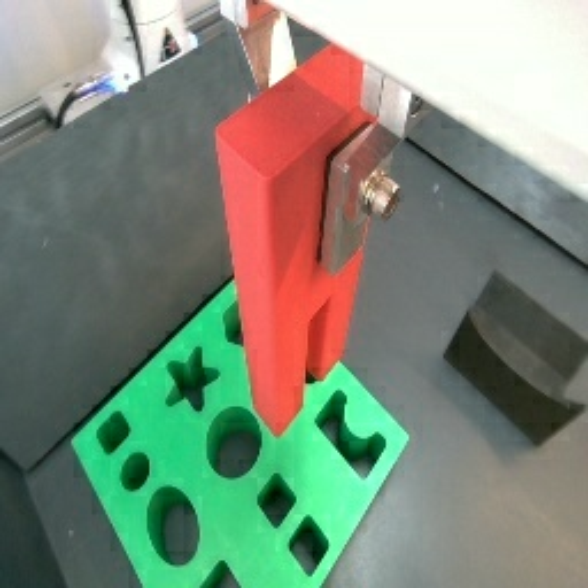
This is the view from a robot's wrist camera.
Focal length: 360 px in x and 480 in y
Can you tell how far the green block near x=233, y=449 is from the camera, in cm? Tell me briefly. About 38.9 centimeters.
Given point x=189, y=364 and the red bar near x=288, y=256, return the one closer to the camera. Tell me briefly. I'd say the red bar near x=288, y=256.
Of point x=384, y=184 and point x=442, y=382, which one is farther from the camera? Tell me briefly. My answer is point x=442, y=382.
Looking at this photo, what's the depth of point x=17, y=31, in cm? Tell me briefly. Around 62.2 centimeters.
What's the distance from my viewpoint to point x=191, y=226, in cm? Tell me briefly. 45.6 centimeters, roughly.
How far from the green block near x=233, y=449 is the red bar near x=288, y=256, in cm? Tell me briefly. Straight line: 29.4 centimeters.
